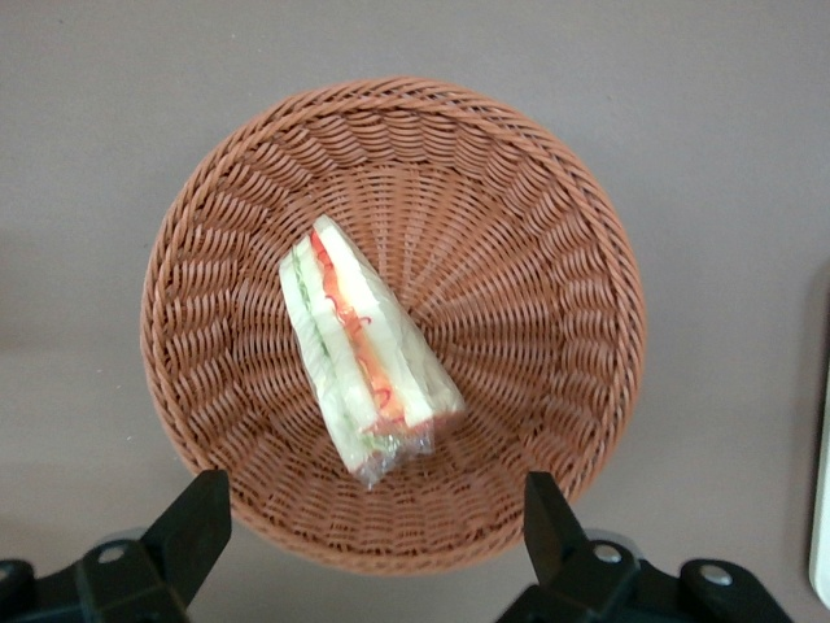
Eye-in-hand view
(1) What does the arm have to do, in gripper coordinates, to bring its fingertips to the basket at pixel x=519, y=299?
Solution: Right 0.078 m; up 0.037 m; forward 0.170 m.
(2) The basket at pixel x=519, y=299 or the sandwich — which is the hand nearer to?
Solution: The sandwich.
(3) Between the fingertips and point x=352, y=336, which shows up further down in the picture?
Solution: The fingertips.
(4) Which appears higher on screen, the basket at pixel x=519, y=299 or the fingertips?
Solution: The basket at pixel x=519, y=299.
